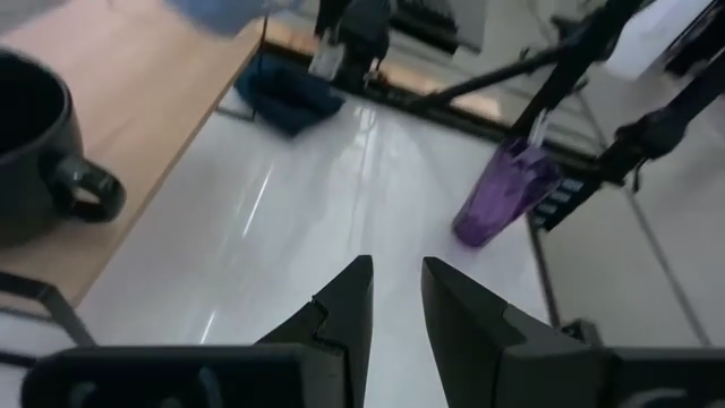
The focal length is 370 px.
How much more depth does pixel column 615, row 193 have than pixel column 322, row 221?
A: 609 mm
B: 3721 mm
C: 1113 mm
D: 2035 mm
D
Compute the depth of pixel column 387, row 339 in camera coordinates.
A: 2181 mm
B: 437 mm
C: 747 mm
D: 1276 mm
B
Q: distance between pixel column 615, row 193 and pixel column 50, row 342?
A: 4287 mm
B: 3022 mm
B
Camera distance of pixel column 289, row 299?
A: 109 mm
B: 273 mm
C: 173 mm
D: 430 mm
D
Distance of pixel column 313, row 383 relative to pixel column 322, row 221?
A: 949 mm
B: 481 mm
B
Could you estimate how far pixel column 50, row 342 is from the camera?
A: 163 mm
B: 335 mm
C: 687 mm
B
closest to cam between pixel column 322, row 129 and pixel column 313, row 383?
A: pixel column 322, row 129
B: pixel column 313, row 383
B
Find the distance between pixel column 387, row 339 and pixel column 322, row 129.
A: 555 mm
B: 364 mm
B
